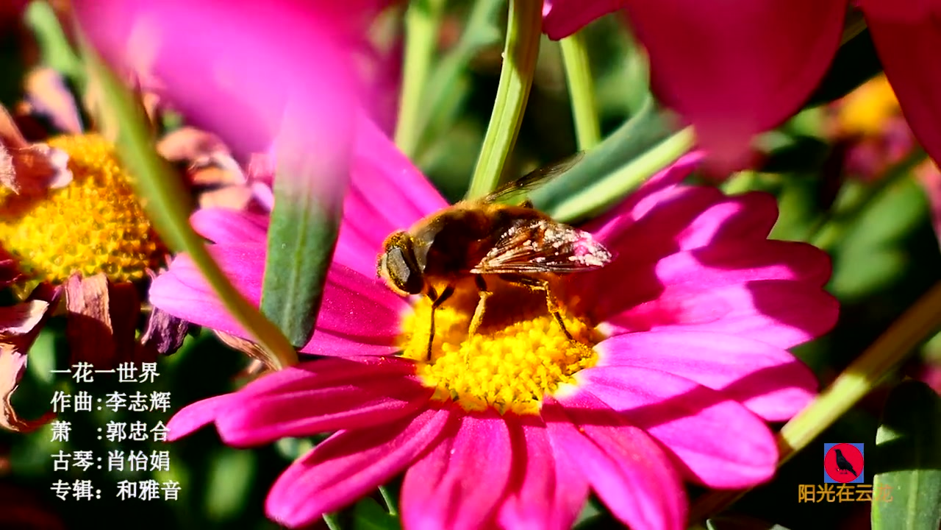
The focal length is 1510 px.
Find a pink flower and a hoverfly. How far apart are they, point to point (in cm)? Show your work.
Pink flower: pixel (523, 366), depth ~ 9.8 cm
Hoverfly: pixel (489, 248), depth ~ 10.1 cm
Difference in the image plane ~ 0.8 cm
Depth difference = 10.1 - 9.8 = 0.3 cm
Total distance = sqrt(difference in the image plane**2 + depth difference**2) = sqrt(0.8**2 + 0.3**2) = 0.9 cm
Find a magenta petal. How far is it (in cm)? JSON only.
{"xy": [248, 279], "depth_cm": 9.1}
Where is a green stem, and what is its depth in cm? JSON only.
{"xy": [624, 179], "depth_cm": 9.7}
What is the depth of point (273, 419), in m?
0.08
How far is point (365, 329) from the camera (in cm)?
10.0
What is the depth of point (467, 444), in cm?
8.9
